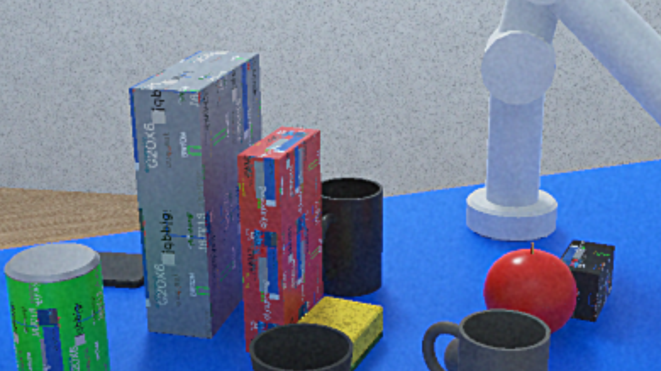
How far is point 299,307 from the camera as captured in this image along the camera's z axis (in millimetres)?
865

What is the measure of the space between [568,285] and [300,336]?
0.25 meters

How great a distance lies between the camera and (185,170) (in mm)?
834

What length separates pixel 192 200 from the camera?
2.761 ft

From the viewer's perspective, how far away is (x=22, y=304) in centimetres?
75.5

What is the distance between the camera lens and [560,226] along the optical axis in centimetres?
113.5

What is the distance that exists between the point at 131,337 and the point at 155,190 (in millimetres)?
141

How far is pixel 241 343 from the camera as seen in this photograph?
2.869 ft

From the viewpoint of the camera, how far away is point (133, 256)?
1.04m

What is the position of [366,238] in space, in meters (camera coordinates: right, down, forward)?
(0.034, 0.050, 0.947)

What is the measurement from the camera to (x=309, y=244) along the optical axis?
0.87 meters

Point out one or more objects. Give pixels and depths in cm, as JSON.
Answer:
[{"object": "box", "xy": [590, 276], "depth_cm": 89.4}]

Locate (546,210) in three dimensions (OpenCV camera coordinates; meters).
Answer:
(0.236, 0.028, 1.089)
